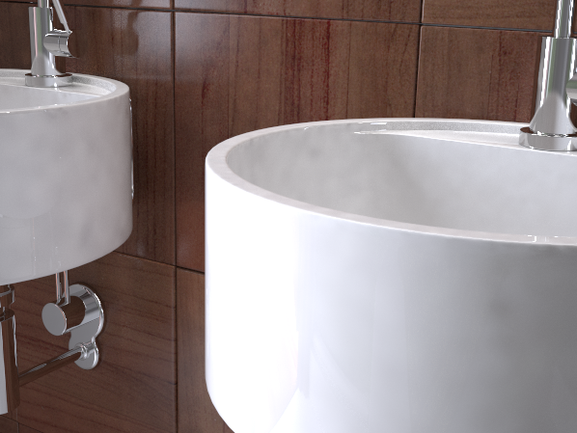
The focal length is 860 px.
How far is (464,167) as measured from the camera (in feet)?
2.52

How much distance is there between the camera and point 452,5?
826 mm

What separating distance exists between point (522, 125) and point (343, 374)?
41 cm

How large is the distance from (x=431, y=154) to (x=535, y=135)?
0.32ft

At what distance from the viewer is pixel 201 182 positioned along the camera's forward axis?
1.04 meters

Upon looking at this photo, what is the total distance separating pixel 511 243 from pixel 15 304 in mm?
1001

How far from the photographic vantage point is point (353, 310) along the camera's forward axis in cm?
47

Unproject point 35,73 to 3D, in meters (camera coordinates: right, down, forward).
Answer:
(-0.31, -0.18, 1.06)

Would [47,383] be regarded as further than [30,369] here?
Yes

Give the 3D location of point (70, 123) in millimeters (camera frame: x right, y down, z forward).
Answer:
(-213, -91, 842)

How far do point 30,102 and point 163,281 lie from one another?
10.9 inches

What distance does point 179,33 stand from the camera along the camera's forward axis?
1.01 m

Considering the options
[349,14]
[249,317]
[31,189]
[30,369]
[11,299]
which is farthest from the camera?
[30,369]

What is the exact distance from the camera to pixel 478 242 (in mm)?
429

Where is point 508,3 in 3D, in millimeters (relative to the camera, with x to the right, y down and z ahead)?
(206, -200, 797)

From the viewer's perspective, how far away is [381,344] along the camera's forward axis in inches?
18.2

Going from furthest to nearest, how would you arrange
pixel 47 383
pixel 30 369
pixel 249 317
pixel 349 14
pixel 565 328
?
pixel 47 383
pixel 30 369
pixel 349 14
pixel 249 317
pixel 565 328

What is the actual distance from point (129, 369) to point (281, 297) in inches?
28.6

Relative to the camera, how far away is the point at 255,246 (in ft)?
1.68

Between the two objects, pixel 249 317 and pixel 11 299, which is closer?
pixel 249 317

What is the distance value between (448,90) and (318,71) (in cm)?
15

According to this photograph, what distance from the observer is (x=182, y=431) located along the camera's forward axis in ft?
3.77

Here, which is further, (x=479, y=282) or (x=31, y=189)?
(x=31, y=189)
